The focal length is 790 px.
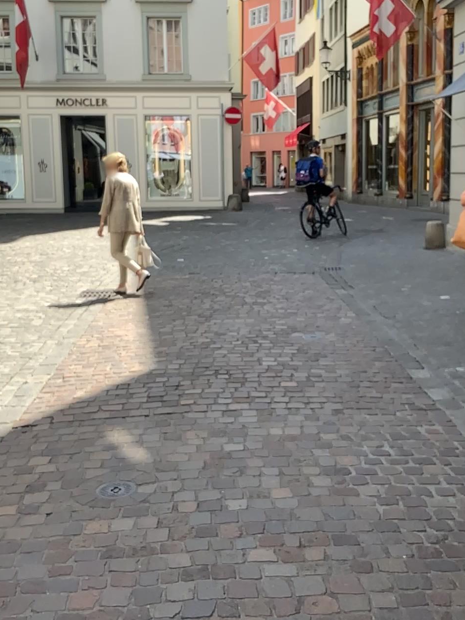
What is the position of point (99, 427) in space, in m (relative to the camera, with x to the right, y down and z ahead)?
(-0.74, 0.65, 4.52)

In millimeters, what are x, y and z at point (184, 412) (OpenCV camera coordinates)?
(-282, 602, 4734)

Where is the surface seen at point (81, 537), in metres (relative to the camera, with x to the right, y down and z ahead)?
(-0.60, 0.91, 3.25)

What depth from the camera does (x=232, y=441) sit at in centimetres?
423

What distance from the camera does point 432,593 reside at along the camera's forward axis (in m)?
2.79

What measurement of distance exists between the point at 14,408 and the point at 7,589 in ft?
6.93

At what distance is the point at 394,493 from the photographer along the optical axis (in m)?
3.58

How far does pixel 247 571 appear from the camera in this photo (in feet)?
9.65

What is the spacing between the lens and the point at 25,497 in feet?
12.0

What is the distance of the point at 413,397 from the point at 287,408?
82 cm

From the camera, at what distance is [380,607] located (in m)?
2.69

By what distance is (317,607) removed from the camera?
2698mm

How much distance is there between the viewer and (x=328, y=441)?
4207 millimetres

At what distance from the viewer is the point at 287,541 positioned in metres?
3.15
